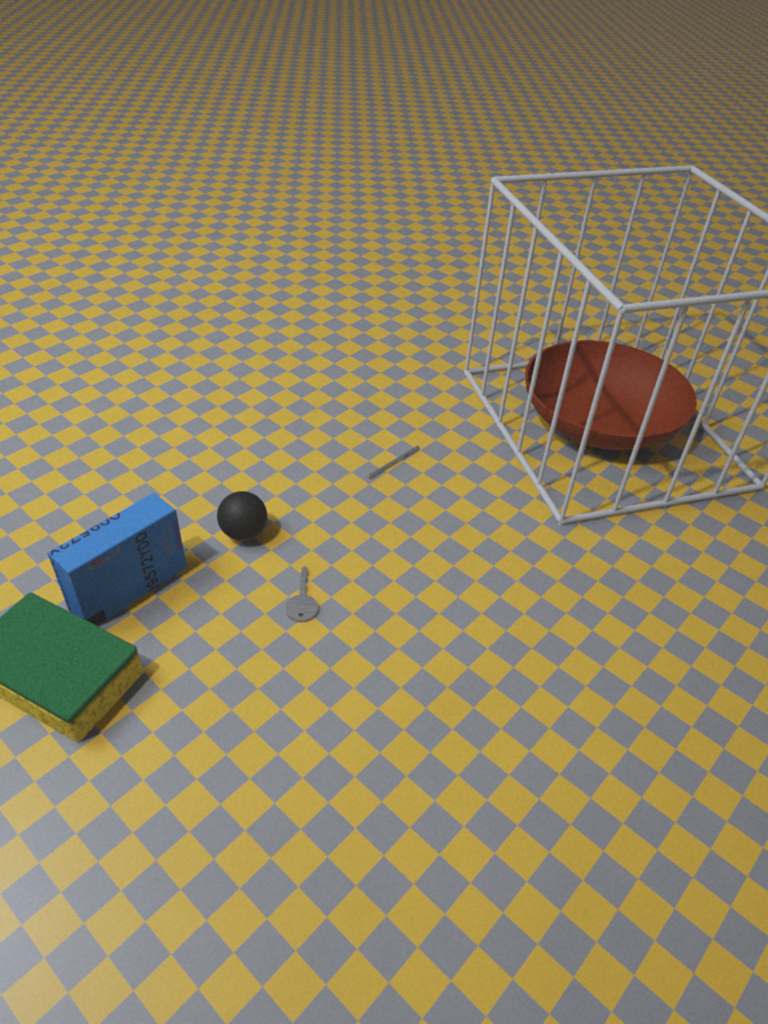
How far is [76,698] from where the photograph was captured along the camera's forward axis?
507 mm

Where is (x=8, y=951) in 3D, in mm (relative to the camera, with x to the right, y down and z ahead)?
(-209, 245, 424)

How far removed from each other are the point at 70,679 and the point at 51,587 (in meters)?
0.123

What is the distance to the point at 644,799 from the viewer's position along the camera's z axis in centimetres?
50.7

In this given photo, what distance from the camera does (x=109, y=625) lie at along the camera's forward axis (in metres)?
0.590

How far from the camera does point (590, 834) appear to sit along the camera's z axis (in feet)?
1.601

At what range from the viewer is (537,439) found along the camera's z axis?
78.7cm

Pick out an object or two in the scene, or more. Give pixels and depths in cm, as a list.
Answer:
- box (119, 559): 57.1 cm
- key (302, 603): 61.0 cm

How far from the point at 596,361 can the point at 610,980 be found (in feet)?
2.013

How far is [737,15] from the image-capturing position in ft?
8.121

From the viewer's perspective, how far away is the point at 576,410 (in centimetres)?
82.0

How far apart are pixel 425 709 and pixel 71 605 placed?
27.9 centimetres

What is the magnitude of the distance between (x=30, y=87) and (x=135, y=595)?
1445 millimetres

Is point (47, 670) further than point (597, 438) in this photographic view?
No

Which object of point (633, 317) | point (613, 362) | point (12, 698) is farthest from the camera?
point (633, 317)

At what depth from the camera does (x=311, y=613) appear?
60.3 centimetres

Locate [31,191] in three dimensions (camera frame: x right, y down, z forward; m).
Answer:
(-0.547, -0.498, 1.184)
